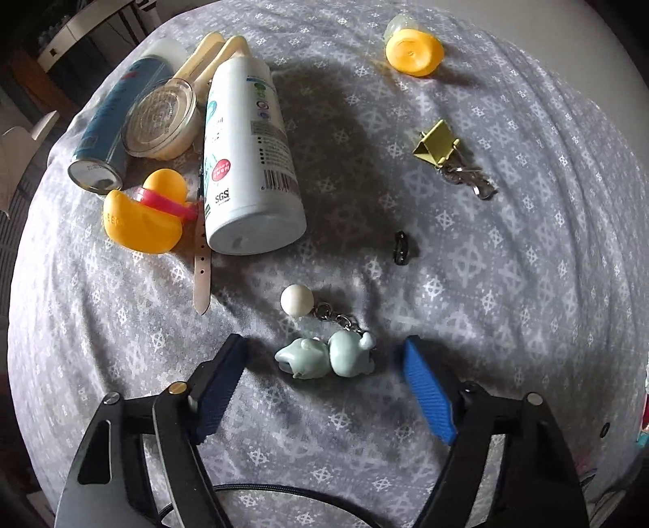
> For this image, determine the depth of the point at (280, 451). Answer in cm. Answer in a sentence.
I'd estimate 10.1 cm.
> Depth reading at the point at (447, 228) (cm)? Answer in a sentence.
I'd estimate 12.5 cm.
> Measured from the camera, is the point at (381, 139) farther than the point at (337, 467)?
Yes
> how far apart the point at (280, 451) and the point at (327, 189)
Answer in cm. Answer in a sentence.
It's about 14.2 cm.
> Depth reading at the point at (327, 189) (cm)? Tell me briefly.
Approximately 13.2 cm.
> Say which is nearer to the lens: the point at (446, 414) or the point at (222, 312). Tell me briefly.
the point at (446, 414)
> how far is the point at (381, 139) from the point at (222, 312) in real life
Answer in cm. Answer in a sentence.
The distance is about 13.7 cm.
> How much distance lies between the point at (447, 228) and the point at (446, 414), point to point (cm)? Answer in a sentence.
I get 9.9 cm.
